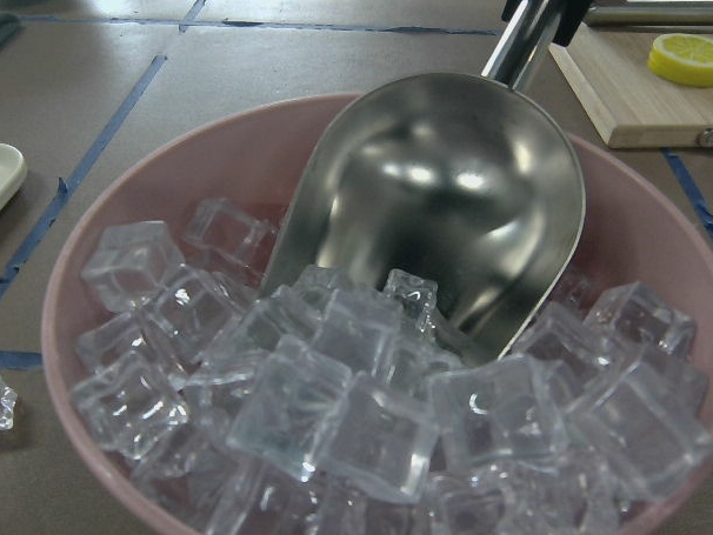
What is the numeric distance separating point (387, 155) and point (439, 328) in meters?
0.068

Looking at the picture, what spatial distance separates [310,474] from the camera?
0.405 feet

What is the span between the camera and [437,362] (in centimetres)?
15.5

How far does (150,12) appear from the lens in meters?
0.555

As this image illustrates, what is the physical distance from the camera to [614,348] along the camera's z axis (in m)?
0.172

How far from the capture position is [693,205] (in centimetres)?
33.9

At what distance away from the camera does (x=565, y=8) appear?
0.755 feet

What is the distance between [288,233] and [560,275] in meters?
0.102

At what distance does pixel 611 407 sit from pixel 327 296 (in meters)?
0.086

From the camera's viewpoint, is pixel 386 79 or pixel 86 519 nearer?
pixel 86 519

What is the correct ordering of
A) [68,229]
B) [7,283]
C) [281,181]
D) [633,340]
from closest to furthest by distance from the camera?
[633,340] < [281,181] < [7,283] < [68,229]

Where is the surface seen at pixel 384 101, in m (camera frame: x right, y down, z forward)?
(0.011, -0.065, 0.215)

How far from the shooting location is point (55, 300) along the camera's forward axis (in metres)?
0.163

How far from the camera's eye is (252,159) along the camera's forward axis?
23.9 cm

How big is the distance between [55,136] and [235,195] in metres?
0.237

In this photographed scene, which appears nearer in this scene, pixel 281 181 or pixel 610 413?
pixel 610 413

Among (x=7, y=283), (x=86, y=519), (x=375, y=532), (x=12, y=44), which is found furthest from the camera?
(x=12, y=44)

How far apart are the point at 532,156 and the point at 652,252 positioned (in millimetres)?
55

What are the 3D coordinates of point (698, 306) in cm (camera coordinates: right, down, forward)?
(10.7, 1.2, 17.1)

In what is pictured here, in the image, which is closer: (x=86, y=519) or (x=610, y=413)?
(x=610, y=413)

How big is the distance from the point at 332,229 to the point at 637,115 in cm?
29.0

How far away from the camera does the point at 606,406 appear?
13.9 cm

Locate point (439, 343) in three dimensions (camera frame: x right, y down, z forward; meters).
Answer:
(0.030, 0.028, 0.197)
